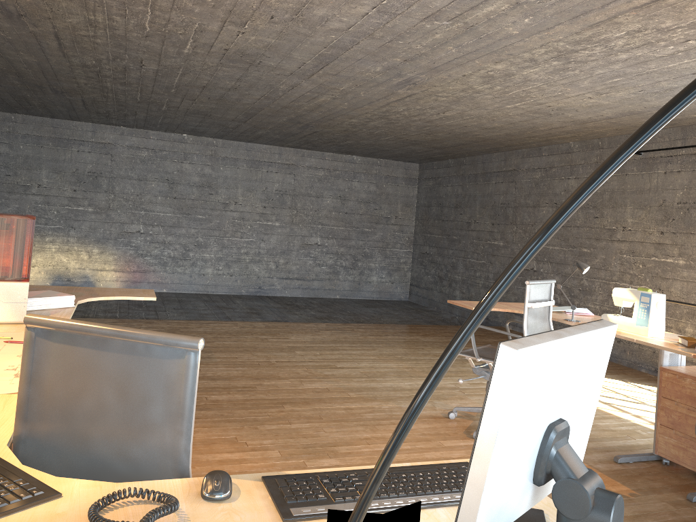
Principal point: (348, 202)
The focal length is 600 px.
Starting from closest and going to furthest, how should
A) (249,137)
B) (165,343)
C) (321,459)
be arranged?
(165,343) → (321,459) → (249,137)

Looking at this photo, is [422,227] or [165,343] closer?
[165,343]

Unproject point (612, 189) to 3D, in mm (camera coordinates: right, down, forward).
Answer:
(2993, -152, 6799)

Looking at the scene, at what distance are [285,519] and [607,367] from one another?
6.03 meters

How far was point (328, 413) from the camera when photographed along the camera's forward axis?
4.01 m

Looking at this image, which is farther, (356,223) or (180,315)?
(356,223)

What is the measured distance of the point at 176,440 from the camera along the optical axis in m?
1.25

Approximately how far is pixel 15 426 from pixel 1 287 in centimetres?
137

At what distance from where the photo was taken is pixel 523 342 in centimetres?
88

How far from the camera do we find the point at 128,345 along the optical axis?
1.29 meters

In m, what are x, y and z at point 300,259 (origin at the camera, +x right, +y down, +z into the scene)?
(-0.84, 1.00, 10.56)

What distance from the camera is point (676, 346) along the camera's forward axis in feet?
11.1

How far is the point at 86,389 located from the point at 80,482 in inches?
8.2

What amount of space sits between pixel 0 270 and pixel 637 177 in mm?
6392

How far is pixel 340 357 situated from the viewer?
5.70 meters

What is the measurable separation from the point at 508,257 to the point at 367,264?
10.4 ft

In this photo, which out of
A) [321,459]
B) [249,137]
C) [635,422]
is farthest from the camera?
[249,137]

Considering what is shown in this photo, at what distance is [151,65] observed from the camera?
5257 millimetres

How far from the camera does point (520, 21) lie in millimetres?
3452

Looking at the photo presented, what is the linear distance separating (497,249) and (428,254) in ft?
6.88

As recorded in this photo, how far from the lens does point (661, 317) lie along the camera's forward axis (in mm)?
3694

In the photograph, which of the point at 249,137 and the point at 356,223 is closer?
the point at 249,137

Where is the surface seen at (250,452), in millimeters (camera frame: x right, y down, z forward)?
(-527, 1350, 3244)
